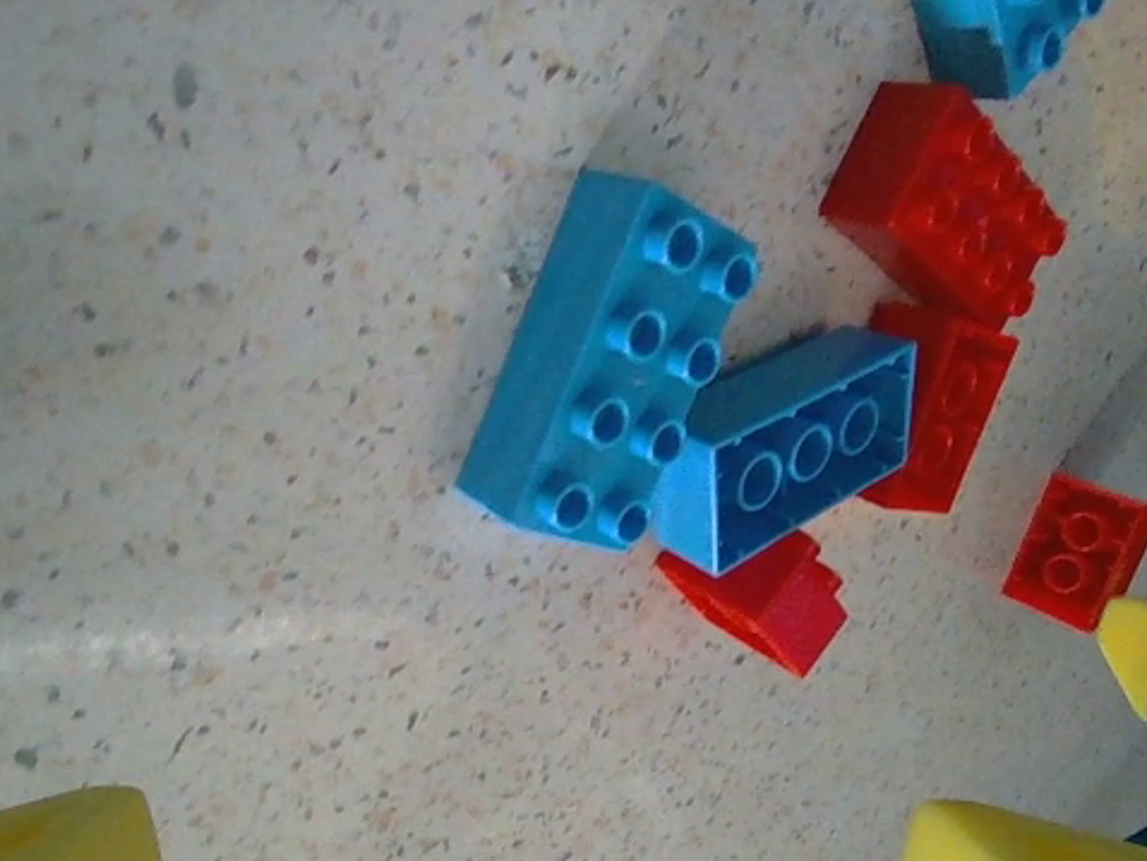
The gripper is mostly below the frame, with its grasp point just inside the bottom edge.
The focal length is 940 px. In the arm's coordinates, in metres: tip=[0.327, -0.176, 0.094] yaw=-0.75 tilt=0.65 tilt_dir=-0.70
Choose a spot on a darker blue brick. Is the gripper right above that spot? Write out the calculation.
Darker blue brick: pixel (790, 444)
Where the gripper would land: (225, 538)
Error right in the image ≈ 0.112 m
Error up in the image ≈ -0.003 m
Image right, in the arm's axes = (cos(yaw), sin(yaw)) = (cos(-0.75), sin(-0.75)) = (0.732, -0.682)
Image up, in the arm's axes = (-sin(yaw), cos(yaw)) = (0.682, 0.732)
Move = error right × image right + error up × image up = 0.112 × (0.732, -0.682) + (-0.003) × (0.682, 0.732) = (0.080, -0.079) m
Target = tip + move = (0.327, -0.176) + (0.080, -0.079) = (0.407, -0.255) m
Distance to move = √(0.080² + (-0.079)²) = 0.112 m
Lined up (within 0.02 m)? 0.112 ≥ 0.02, so no
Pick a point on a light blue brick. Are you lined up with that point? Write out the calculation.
Light blue brick: pixel (610, 360)
Where the gripper would land: (225, 538)
Error right in the image ≈ 0.065 m
Error up in the image ≈ 0.023 m
Image right, in the arm's axes = (cos(yaw), sin(yaw)) = (cos(-0.75), sin(-0.75)) = (0.732, -0.682)
Image up, in the arm's axes = (-sin(yaw), cos(yaw)) = (0.682, 0.732)
Move = error right × image right + error up × image up = 0.065 × (0.732, -0.682) + 0.023 × (0.682, 0.732) = (0.063, -0.027) m
Target = tip + move = (0.327, -0.176) + (0.063, -0.027) = (0.390, -0.203) m
Distance to move = √(0.063² + (-0.027)²) = 0.069 m
Lined up (within 0.02 m)? 0.069 ≥ 0.02, so no
